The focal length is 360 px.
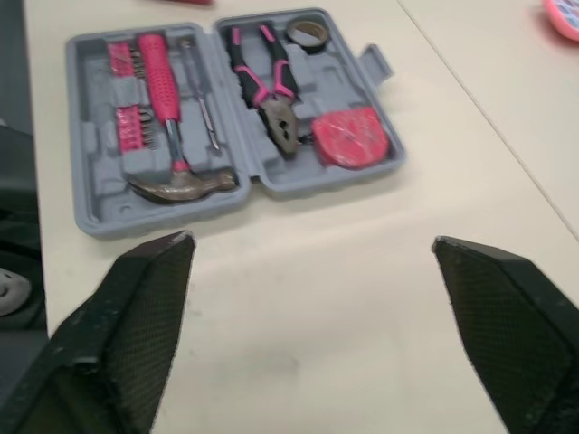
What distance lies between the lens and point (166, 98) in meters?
0.284

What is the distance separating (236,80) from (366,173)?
13.8 cm

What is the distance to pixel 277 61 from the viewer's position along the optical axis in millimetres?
314

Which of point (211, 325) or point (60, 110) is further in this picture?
point (60, 110)

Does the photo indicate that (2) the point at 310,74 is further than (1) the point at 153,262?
Yes

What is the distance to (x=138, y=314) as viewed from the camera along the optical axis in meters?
0.065

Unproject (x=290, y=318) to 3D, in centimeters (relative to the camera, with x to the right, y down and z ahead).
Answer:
(0.0, 6.6, 23.7)

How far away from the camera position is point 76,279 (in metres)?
0.236

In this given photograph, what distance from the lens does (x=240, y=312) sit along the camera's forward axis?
0.237m

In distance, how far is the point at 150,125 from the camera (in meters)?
0.280

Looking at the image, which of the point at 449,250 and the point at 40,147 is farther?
the point at 40,147

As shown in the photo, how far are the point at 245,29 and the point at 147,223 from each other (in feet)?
0.722

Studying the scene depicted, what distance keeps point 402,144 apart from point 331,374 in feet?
0.592

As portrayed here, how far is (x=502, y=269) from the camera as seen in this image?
7.3 centimetres

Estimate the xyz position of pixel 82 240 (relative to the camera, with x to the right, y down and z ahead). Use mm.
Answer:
(-147, 15, 248)

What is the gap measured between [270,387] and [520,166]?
0.282 meters

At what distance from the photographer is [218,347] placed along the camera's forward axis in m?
0.226
